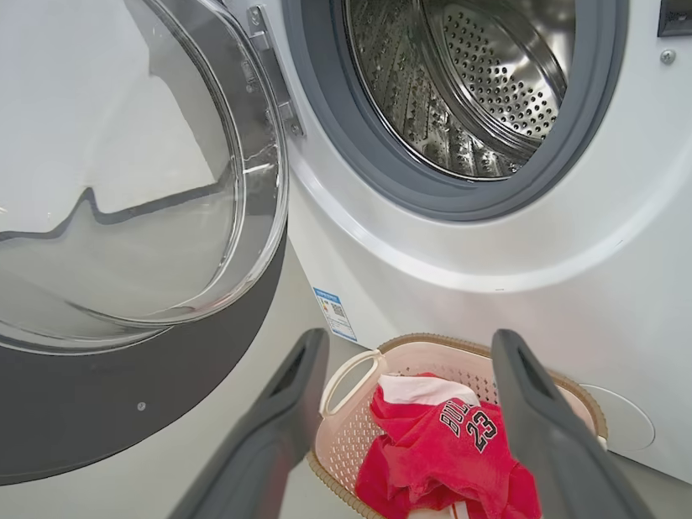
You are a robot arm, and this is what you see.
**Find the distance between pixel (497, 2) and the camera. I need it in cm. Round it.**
The depth is 66 cm.

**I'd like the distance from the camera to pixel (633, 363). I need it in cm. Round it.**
36 cm from the camera.

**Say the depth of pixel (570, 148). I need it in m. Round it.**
Maybe 0.33 m.

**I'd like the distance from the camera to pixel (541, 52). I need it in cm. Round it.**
65 cm from the camera.

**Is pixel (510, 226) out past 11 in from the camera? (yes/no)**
yes

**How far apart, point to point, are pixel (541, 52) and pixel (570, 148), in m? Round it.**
Just about 0.41 m.

